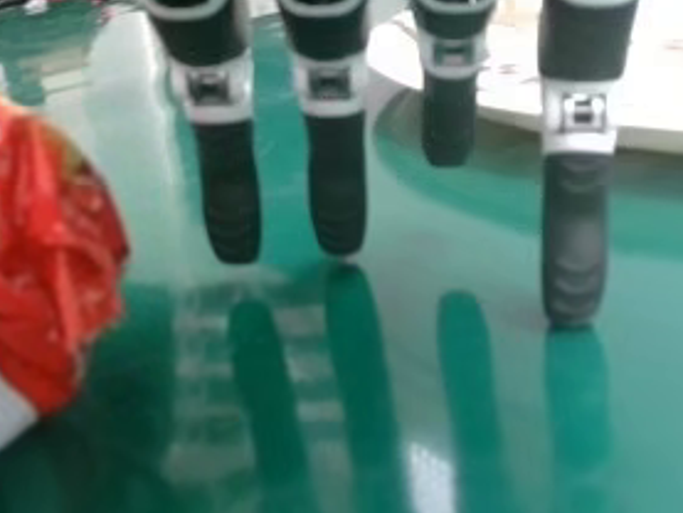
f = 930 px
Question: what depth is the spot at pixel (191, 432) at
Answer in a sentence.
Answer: As far as I can tell, the spot at pixel (191, 432) is 14.2 cm from the camera.

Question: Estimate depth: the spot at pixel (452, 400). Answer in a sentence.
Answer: The distance between the camera and the spot at pixel (452, 400) comes out to 14.1 cm.

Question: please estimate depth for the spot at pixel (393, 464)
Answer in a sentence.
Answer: The z-distance from the camera to the spot at pixel (393, 464) is 12.8 cm.

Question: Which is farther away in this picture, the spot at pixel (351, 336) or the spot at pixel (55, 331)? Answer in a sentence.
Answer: As for the spot at pixel (351, 336) and the spot at pixel (55, 331), the farther away is the spot at pixel (351, 336).

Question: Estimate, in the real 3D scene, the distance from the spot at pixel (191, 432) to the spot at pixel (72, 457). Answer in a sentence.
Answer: The distance of the spot at pixel (191, 432) from the spot at pixel (72, 457) is about 1.9 cm.

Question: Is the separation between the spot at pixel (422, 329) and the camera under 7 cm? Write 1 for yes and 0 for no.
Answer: 0

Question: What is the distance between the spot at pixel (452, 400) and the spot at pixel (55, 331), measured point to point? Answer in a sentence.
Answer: The distance separating the spot at pixel (452, 400) and the spot at pixel (55, 331) is roughly 6.1 cm.

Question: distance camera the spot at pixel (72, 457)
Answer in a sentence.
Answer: In camera coordinates, the spot at pixel (72, 457) has a depth of 14.0 cm.

